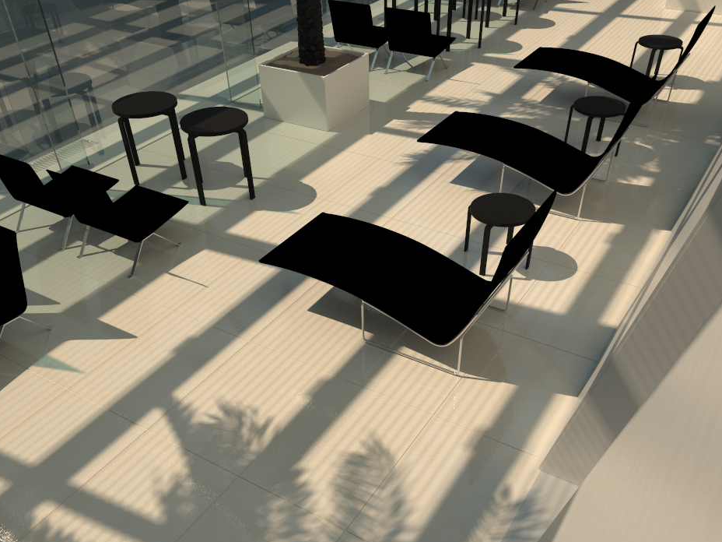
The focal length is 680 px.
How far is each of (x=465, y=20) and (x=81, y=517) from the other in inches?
437

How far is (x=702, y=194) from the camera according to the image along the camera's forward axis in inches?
174

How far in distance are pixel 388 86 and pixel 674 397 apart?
378 inches

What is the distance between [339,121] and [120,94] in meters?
2.61

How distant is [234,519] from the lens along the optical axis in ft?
12.9

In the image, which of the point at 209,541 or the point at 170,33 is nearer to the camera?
the point at 209,541

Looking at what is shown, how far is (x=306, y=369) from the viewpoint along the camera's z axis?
5.08m

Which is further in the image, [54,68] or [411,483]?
[54,68]

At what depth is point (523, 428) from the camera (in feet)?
14.8

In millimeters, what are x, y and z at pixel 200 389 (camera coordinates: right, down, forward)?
(-1185, 867, 4919)

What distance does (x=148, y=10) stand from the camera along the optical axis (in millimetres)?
8247

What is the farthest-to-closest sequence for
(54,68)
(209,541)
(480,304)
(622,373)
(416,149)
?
(416,149) → (54,68) → (480,304) → (209,541) → (622,373)

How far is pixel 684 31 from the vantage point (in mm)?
11893

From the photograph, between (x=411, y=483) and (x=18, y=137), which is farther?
(x=18, y=137)

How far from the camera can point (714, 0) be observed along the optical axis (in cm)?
1258

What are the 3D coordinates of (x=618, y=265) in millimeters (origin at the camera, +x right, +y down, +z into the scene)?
(2291, -35, 6175)

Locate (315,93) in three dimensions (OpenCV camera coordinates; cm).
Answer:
(-55, -210, 869)

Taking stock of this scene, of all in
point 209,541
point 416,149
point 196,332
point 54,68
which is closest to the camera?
point 209,541

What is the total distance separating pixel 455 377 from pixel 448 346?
37cm

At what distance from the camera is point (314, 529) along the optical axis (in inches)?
152

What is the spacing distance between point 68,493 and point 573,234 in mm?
4947

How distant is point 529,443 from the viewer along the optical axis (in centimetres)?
440

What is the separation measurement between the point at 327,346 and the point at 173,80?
4951 millimetres
